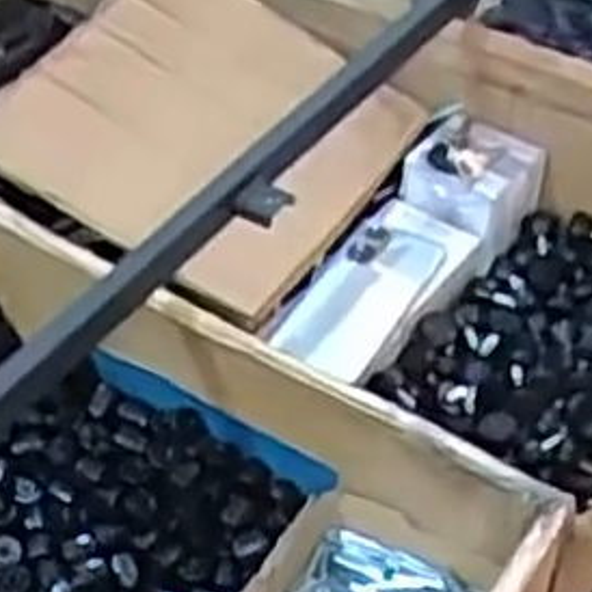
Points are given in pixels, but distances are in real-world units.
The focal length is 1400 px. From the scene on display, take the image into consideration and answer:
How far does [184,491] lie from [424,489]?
184 millimetres

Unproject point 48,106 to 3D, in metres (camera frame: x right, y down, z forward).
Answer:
(-0.190, -0.145, 1.123)

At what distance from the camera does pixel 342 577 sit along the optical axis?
35.17 inches

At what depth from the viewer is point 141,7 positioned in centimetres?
114.7

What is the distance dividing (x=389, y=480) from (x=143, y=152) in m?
0.403

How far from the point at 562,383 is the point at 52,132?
45.0 centimetres

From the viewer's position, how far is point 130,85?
3.691 feet

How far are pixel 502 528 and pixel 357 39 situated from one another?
0.499 meters

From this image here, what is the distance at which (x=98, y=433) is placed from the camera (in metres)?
0.952

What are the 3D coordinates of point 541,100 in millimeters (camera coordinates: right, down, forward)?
(190, -152, 1087)

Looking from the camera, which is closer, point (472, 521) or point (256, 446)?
point (472, 521)

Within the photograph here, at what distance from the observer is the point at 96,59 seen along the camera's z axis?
1.125 m

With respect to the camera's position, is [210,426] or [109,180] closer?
[210,426]

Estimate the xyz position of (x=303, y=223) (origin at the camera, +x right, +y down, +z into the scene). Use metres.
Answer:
(0.006, -0.056, 1.103)

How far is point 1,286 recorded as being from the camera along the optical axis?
100.5 cm

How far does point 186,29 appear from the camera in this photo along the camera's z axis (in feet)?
3.748

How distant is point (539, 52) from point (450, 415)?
0.947ft

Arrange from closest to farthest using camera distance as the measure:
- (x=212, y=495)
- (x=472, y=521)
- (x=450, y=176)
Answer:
(x=472, y=521) → (x=212, y=495) → (x=450, y=176)

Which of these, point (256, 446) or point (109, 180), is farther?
point (109, 180)

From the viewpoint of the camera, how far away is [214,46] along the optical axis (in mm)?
1142

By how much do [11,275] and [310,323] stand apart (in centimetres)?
20.8

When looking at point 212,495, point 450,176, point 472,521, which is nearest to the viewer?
point 472,521

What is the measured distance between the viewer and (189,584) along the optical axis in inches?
34.86
